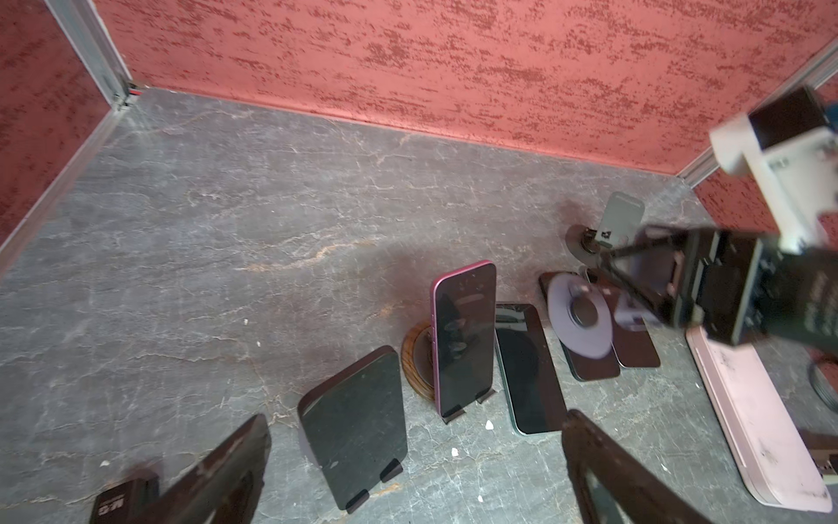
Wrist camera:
If the robot picked up the empty dark stand plate seen at (358, 422) and carried it over to the pink-edged phone seen at (465, 335), would it move up or down in the image?
up
does moving the dark phone seen at (528, 367) to the empty dark stand plate seen at (358, 422) mean bringing it closer to the camera or farther from the camera?
closer
Is the pink-edged phone seen at (465, 335) located right or left of the gripper in the camera view?
right
Would a 320 millimeters advance along the gripper axis move the fingertips beyond the level of the pink-edged phone seen at (465, 335)? Write 1 for yes and 0 for no.
1
If the robot's other arm moved the dark phone seen at (528, 367) into line with this gripper, toward which side of the image would it move it?
left
